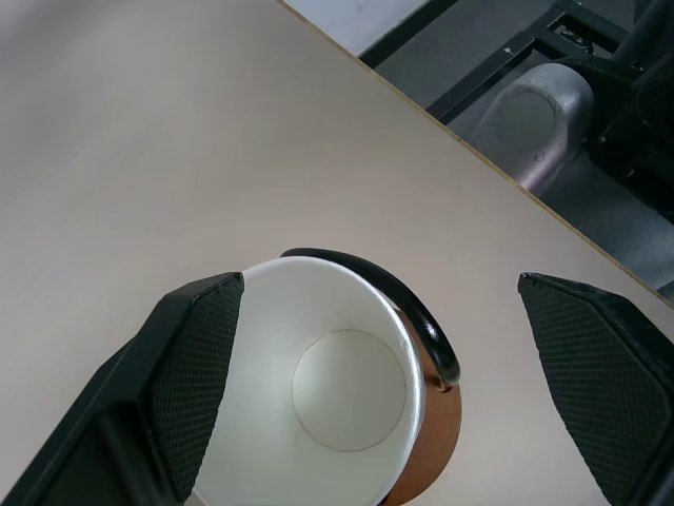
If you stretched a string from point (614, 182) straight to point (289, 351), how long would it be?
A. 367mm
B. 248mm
A.

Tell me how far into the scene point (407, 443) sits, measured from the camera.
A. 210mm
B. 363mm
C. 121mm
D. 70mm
C.

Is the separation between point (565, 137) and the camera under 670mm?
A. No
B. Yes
B.

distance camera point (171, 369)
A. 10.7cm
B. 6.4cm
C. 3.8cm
B.

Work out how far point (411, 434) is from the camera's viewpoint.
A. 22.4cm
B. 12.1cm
B.

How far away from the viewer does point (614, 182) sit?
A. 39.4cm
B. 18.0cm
A.

